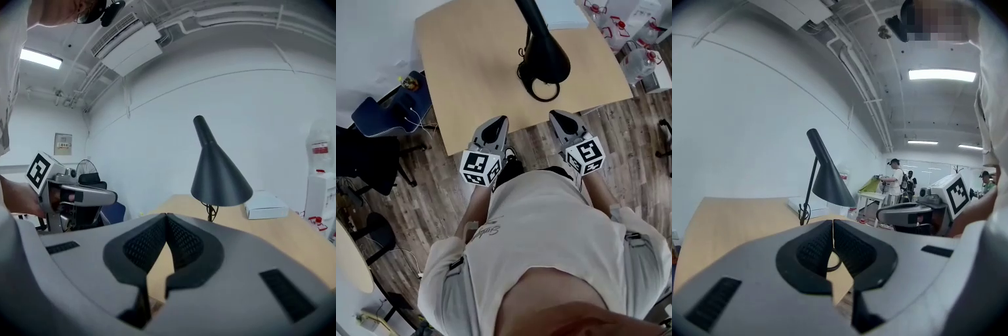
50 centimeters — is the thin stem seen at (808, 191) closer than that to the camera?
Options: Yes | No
Yes
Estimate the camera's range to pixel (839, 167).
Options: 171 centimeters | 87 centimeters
171 centimeters
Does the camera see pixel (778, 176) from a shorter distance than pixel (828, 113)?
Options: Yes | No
Yes
